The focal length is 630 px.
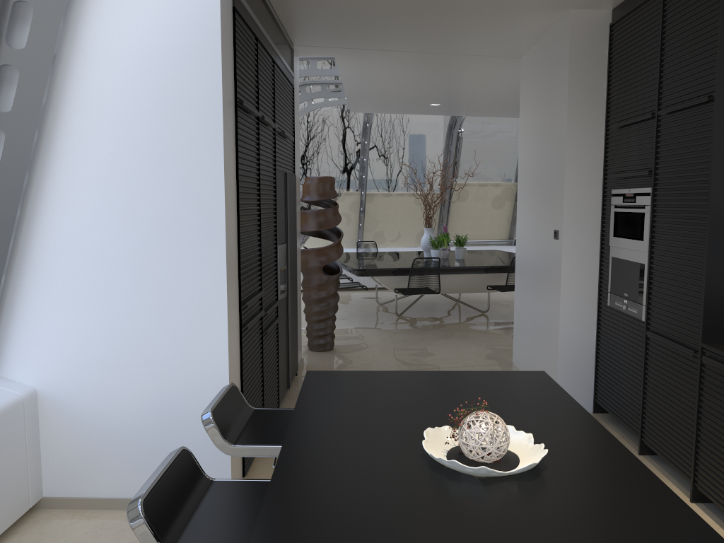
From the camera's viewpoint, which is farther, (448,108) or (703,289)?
(448,108)

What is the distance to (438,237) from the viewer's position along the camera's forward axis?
8.64 meters

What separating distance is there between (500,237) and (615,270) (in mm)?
7877

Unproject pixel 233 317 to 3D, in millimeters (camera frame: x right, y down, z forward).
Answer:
(-661, 238, 3227)

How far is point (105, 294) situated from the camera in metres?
3.10

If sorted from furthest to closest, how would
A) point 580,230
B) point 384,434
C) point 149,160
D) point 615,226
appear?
point 580,230, point 615,226, point 149,160, point 384,434

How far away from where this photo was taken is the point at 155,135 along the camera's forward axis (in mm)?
3008

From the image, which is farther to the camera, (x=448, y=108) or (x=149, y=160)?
(x=448, y=108)

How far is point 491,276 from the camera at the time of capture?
838 cm

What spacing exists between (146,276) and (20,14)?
4.46 feet

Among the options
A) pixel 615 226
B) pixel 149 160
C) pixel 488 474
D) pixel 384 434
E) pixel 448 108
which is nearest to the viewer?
pixel 488 474

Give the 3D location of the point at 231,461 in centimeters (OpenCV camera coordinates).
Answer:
(-66, 97, 319)

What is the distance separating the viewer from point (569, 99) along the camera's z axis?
14.6ft

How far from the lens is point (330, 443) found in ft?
6.09

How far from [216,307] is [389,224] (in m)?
8.53

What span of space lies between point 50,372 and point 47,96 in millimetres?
1358

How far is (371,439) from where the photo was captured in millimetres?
1889

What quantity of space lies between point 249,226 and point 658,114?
2.45m

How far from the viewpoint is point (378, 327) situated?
309 inches

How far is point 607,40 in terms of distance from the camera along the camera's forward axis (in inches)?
173

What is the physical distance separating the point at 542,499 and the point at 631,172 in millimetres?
3064

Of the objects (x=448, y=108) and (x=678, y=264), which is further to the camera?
(x=448, y=108)

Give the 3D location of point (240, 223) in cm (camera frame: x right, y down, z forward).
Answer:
(-65, -26, 338)
